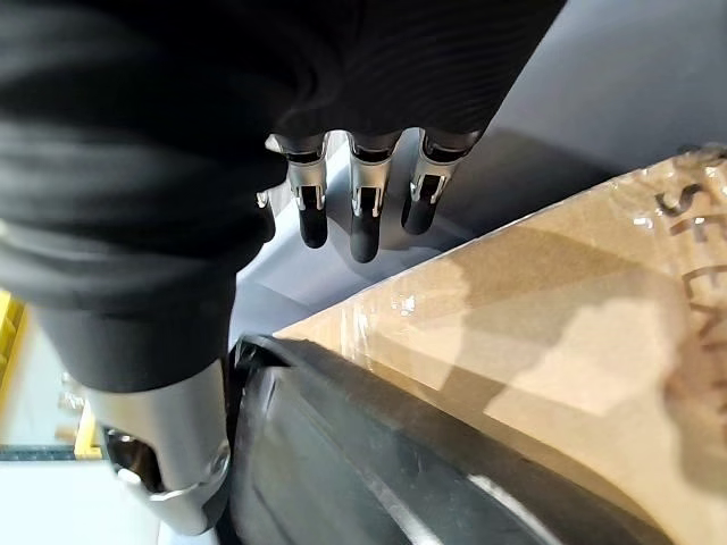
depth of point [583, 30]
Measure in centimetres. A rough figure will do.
About 10 centimetres

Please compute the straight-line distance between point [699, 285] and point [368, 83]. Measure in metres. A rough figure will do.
About 0.09 metres

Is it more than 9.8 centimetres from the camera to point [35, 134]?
Nope

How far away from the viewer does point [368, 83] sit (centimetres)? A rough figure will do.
About 6 centimetres

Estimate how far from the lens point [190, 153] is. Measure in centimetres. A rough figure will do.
About 5 centimetres

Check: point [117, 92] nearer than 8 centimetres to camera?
Yep

